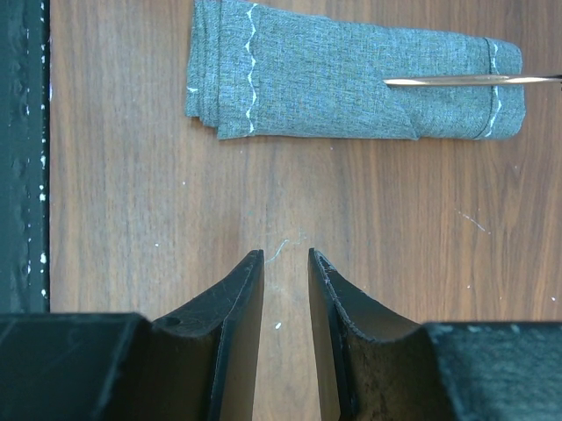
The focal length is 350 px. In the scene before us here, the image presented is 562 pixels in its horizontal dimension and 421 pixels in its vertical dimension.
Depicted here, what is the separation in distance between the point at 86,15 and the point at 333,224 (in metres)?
0.231

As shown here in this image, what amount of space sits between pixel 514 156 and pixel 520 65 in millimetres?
83

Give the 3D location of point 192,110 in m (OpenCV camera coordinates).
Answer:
(-0.065, -0.072, 0.234)

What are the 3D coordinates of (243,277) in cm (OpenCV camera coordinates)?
(-1.4, 1.9, 10.8)

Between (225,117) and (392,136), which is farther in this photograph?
(392,136)

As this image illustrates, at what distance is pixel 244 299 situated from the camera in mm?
91

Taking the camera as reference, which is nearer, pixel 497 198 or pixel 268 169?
pixel 268 169

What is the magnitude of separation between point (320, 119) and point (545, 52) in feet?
0.795

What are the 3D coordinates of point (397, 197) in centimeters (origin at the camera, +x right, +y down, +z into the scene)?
(9.2, -1.5, 29.0)

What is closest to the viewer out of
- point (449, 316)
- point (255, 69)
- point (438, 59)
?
point (255, 69)

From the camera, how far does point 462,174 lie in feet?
0.995

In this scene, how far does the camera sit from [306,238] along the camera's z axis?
10.80 inches

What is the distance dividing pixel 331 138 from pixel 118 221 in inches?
6.75

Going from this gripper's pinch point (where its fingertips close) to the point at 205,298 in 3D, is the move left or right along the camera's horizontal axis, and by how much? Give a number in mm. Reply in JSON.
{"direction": "left", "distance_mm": 20}

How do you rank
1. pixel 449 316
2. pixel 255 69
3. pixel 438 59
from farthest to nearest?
pixel 449 316, pixel 438 59, pixel 255 69

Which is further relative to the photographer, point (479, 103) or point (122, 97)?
point (479, 103)

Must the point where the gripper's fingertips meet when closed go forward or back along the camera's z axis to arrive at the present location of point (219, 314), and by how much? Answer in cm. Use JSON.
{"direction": "back", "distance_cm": 6.9}

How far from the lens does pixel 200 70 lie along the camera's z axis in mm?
226

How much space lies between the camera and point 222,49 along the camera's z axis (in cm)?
22.4

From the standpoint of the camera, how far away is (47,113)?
232 mm

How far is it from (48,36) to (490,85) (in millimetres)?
319

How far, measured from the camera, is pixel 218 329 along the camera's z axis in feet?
0.217

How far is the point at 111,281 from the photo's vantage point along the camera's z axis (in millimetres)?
244

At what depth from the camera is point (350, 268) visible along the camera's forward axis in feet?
0.930

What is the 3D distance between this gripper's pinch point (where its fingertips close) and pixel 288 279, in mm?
127

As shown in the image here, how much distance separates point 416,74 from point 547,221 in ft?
0.655

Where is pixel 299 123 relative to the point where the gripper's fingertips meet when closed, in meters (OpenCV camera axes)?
(0.010, -0.084, 0.096)
